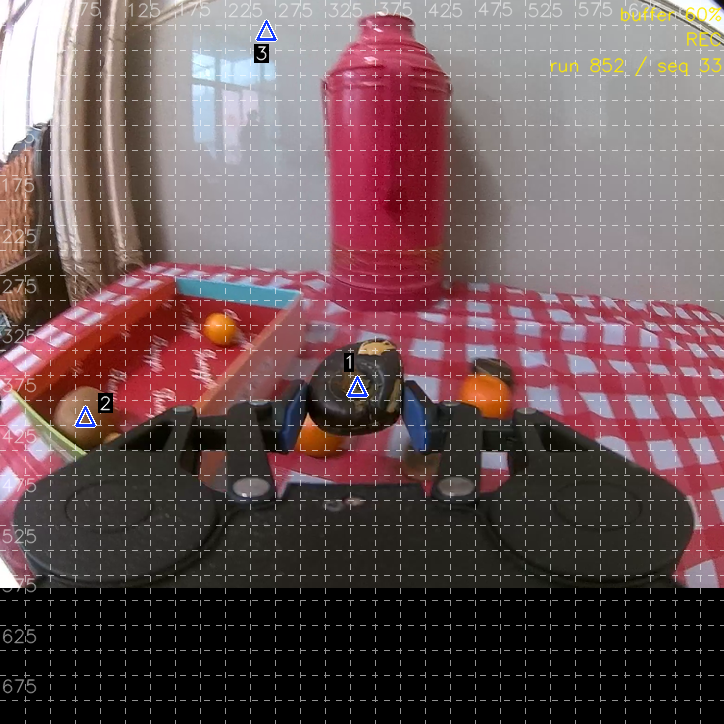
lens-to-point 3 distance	44 cm
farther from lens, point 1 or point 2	point 2
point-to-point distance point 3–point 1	60 cm
